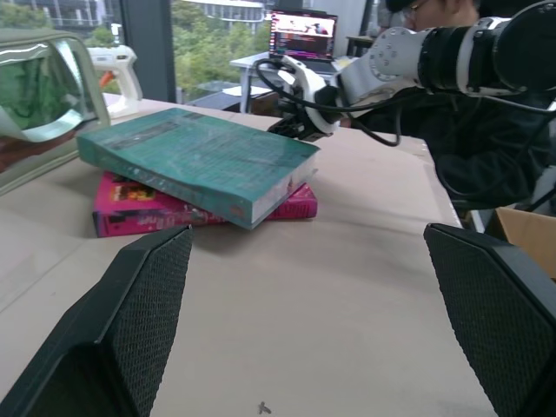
Question: Kindly provide the distance between the surface at (523,261) and the surface at (250,340). Measure in inches. Round it.
Answer: 8

Question: Given 100 inches, is the laptop at (305,35) nearer the camera than that?
Answer: Yes

Question: Hey, which is nearer the camera, the surface at (523,261) or the surface at (281,301)?
Answer: surface at (523,261)

